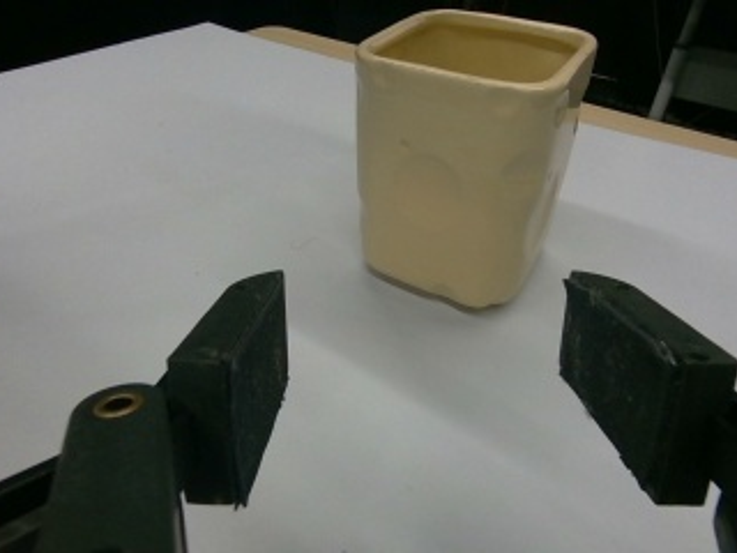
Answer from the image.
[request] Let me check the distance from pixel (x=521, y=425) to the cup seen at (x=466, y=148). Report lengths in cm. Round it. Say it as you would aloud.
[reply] Eleven centimetres
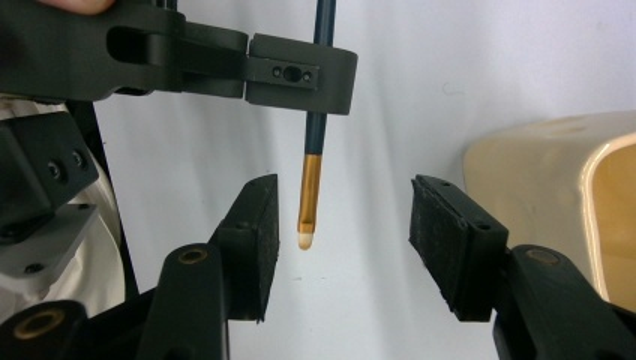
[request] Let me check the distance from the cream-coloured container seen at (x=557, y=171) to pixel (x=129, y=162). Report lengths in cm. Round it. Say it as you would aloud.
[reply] Twenty-five centimetres
